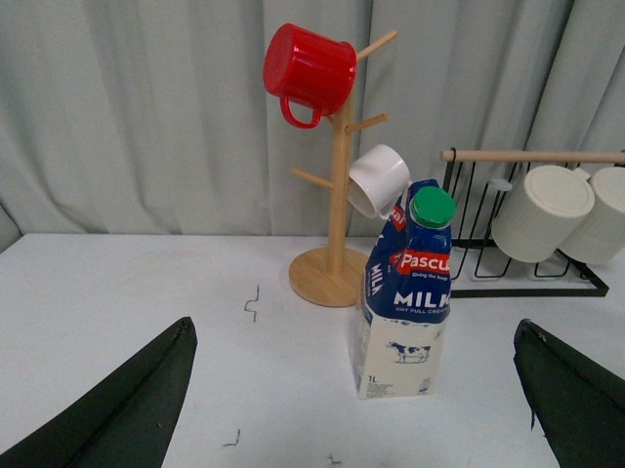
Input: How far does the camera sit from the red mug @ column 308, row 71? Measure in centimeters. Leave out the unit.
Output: 35.6
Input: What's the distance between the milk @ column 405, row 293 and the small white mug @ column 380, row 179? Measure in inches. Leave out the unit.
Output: 7.9
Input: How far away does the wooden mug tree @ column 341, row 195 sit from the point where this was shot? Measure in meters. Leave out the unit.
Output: 0.467
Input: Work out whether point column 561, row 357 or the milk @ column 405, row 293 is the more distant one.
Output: milk @ column 405, row 293
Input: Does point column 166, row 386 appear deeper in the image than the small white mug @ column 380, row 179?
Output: no
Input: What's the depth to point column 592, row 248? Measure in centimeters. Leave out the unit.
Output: 47.0
